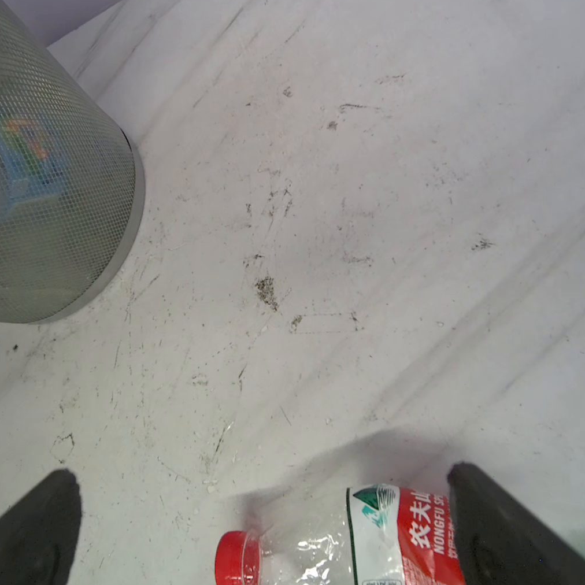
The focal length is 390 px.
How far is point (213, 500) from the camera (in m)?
0.28
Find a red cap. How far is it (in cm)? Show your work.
Location: (240, 550)
Edge pixels: (215, 563), (259, 567)
Span in the image = √((259 − 215)² + (567 − 563)²) = 44 px
True span ≈ 2.6 cm
Distance = focal length × true span ÷ span in the image = 390 × 2.6 ÷ 44 = 23.0 cm
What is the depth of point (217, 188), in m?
0.35
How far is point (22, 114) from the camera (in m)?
0.25
